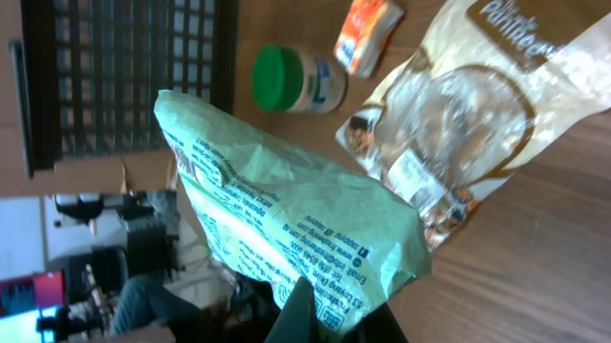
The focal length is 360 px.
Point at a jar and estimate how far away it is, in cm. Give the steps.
Location: (298, 83)
Endpoints: (252, 77), (346, 82)
Span in pixels = √((346 - 252)² + (82 - 77)²) = 94 px
Actual span ≈ 10.0 cm
Distance = focal length · actual span / span in pixels = 360 · 10.0 / 94 = 38.3 cm
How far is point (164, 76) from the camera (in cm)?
52.6
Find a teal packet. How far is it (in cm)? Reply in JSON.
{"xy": [303, 220], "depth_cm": 8.5}
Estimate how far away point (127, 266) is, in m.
3.249
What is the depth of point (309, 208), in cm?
8.7
